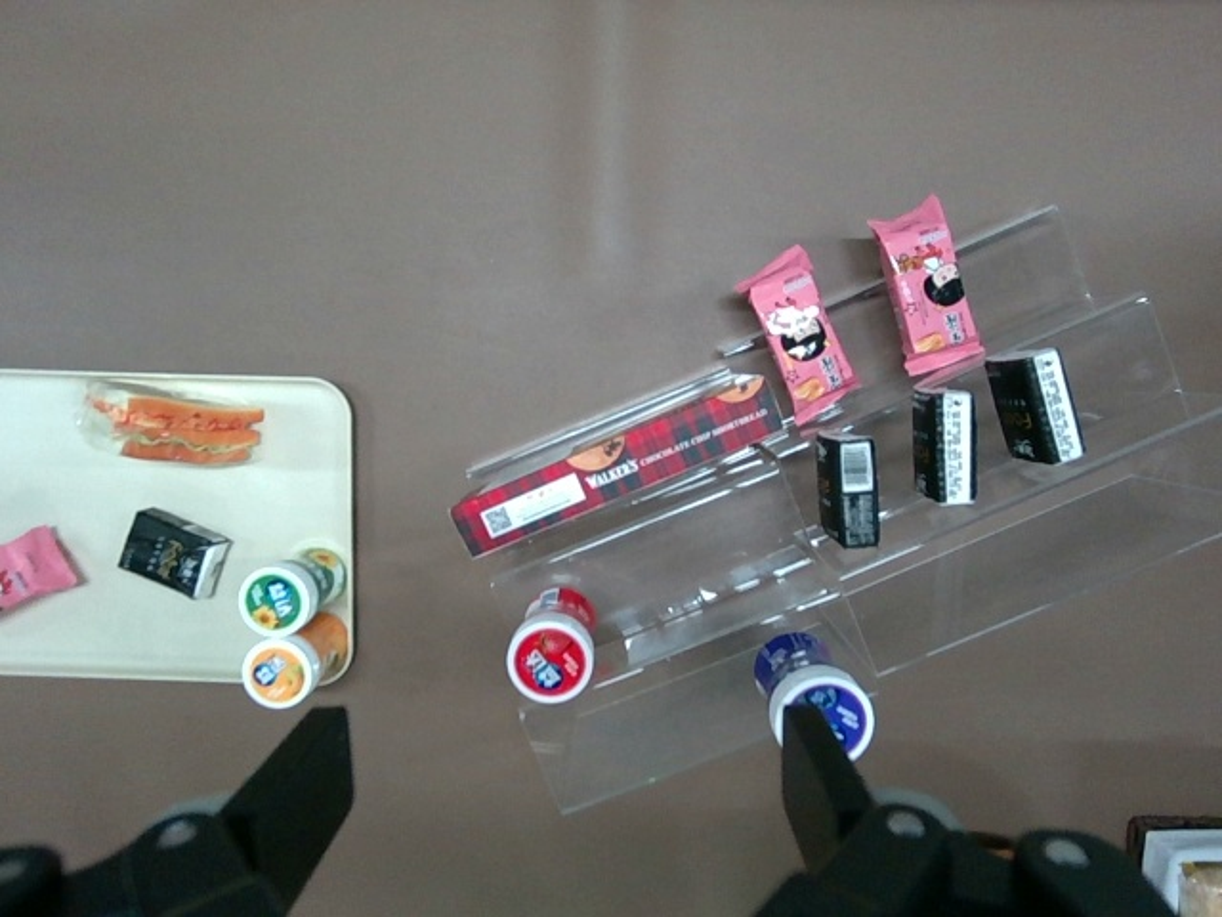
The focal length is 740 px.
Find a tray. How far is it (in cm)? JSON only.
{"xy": [58, 480], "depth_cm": 63.0}
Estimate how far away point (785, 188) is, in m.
0.60
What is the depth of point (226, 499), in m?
0.63
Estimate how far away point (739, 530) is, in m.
0.62
